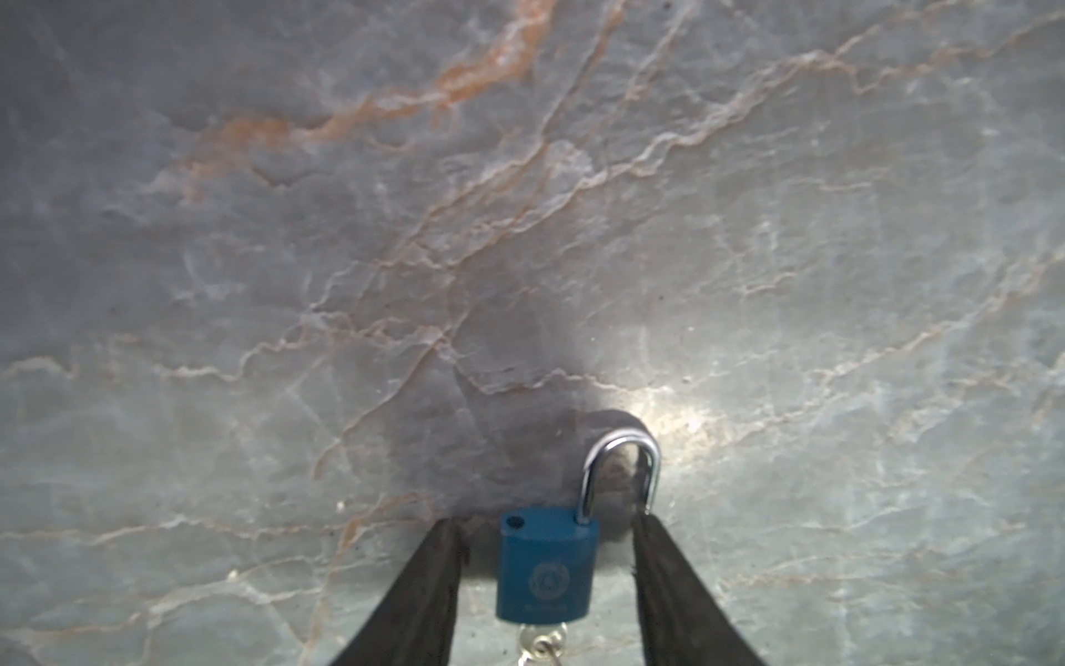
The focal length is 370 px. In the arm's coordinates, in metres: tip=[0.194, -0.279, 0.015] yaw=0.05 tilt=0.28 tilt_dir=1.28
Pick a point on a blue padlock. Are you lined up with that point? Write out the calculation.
Blue padlock: at (544, 571)
Where the gripper would land: (536, 544)
Offset right in the image ≈ 0.002 m
Offset up in the image ≈ -0.005 m
Image right, in the arm's axes = (cos(yaw), sin(yaw)) = (cos(0.05), sin(0.05)) = (0.999, 0.050)
Image up, in the arm's axes = (-sin(yaw), cos(yaw)) = (-0.050, 0.999)
Move = offset right * image right + offset up * image up = 0.002 * (0.999, 0.050) + (-0.005) * (-0.050, 0.999) = (0.002, -0.005) m
Target = tip + move = (0.194, -0.279) + (0.002, -0.005) = (0.196, -0.284) m
Distance to move = sqrt(0.002^2 + (-0.005)^2) = 0.005 m
Lined up (within 0.02 m)? 0.005 < 0.02, so yes
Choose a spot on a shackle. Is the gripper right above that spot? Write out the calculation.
Shackle: at (623, 456)
Where the gripper would land: (536, 544)
Offset right in the image ≈ 0.023 m
Offset up in the image ≈ 0.018 m
Image right, in the arm's axes = (cos(yaw), sin(yaw)) = (cos(0.05), sin(0.05)) = (0.999, 0.050)
Image up, in the arm's axes = (-sin(yaw), cos(yaw)) = (-0.050, 0.999)
Move = offset right * image right + offset up * image up = 0.023 * (0.999, 0.050) + 0.018 * (-0.050, 0.999) = (0.022, 0.019) m
Target = tip + move = (0.194, -0.279) + (0.022, 0.019) = (0.216, -0.260) m
Distance to move = sqrt(0.022^2 + 0.019^2) = 0.029 m
Lined up (within 0.02 m)? 0.029 >= 0.02, so no
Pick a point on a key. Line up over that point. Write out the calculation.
Key: at (538, 643)
Where the gripper would land: (536, 544)
Offset right in the image ≈ 0.001 m
Offset up in the image ≈ -0.038 m
Image right, in the arm's axes = (cos(yaw), sin(yaw)) = (cos(0.05), sin(0.05)) = (0.999, 0.050)
Image up, in the arm's axes = (-sin(yaw), cos(yaw)) = (-0.050, 0.999)
Move = offset right * image right + offset up * image up = 0.001 * (0.999, 0.050) + (-0.038) * (-0.050, 0.999) = (0.003, -0.038) m
Target = tip + move = (0.194, -0.279) + (0.003, -0.038) = (0.197, -0.317) m
Distance to move = sqrt(0.003^2 + (-0.038)^2) = 0.038 m
Lined up before moving (within 0.02 m)? 0.038 >= 0.02, so no
